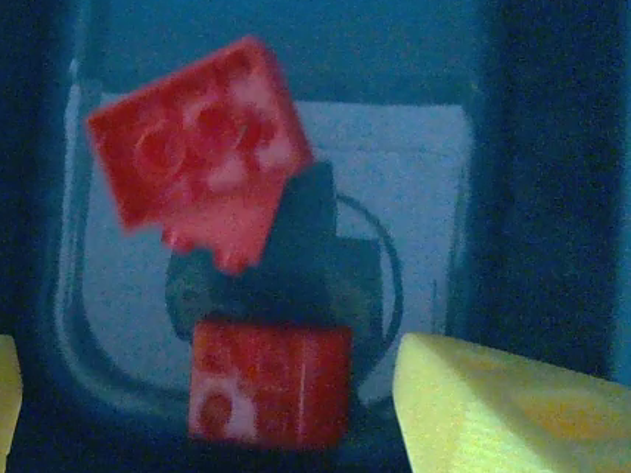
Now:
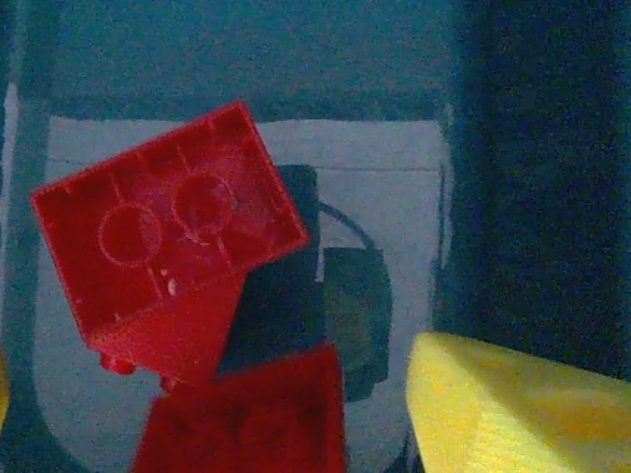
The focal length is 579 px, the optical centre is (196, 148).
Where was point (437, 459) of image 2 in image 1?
on the gripper
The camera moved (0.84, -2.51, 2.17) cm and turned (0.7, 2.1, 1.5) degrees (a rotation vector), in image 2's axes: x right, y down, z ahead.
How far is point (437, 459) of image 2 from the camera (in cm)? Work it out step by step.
In image 1: it moves with the camera, so can't triangulate
Estimated depth ≈ 8.3 cm
